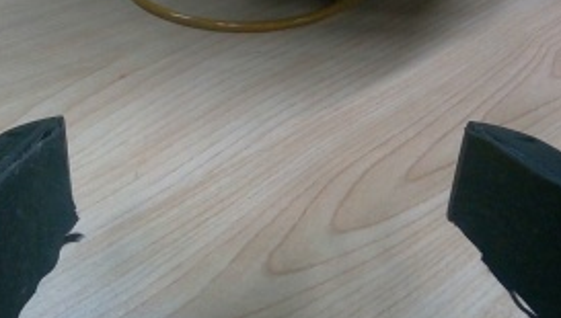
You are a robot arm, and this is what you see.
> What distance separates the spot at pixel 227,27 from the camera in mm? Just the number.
235
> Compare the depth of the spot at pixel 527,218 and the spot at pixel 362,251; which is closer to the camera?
spot at pixel 527,218
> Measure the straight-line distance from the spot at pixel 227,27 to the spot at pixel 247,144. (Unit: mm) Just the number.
84
